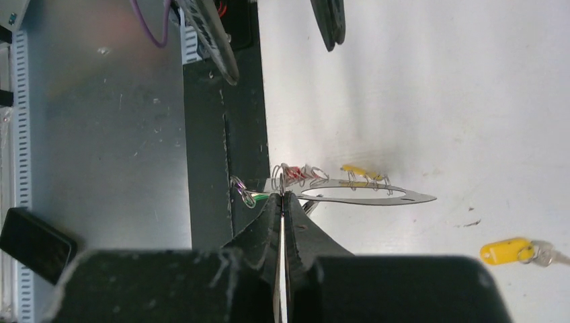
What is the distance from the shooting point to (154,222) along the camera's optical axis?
1.448 feet

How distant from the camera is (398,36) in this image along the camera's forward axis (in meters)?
0.351

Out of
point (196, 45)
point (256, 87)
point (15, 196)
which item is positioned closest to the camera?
point (256, 87)

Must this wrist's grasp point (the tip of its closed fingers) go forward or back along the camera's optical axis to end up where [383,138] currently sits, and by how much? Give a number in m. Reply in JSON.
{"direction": "forward", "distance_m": 0.202}

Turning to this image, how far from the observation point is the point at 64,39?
51.4 centimetres

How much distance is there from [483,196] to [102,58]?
23.43 inches

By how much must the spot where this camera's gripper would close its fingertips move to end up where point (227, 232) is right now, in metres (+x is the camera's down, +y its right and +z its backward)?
(0.078, -0.080, -0.256)

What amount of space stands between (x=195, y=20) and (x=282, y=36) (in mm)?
311

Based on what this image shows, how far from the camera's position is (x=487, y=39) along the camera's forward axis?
1.062ft

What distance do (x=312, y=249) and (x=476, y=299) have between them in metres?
0.050

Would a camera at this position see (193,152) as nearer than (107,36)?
Yes

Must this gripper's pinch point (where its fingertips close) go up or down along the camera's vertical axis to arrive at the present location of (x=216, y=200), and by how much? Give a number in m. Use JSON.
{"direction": "down", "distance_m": 0.035}

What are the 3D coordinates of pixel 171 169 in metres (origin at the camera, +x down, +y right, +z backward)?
(0.009, -0.173, -0.437)

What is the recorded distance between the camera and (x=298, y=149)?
1.250 ft

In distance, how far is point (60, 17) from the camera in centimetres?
51.9

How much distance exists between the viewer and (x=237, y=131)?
40.7cm

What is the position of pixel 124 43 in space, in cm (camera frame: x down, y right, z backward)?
(-19.8, -26.5, -47.4)

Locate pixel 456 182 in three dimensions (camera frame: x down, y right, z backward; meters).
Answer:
(0.021, 0.194, -0.326)

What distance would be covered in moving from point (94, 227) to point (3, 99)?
310 millimetres

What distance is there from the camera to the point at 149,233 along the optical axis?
44.4 centimetres

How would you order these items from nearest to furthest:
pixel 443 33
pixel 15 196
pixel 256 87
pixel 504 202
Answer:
1. pixel 504 202
2. pixel 443 33
3. pixel 256 87
4. pixel 15 196

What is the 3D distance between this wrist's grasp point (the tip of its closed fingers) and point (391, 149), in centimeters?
23.9

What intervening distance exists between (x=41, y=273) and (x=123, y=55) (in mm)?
391

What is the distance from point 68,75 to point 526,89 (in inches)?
26.68

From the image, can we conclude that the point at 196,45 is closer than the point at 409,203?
No

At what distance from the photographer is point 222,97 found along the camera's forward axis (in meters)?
0.416

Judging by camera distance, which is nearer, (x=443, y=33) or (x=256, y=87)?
(x=443, y=33)
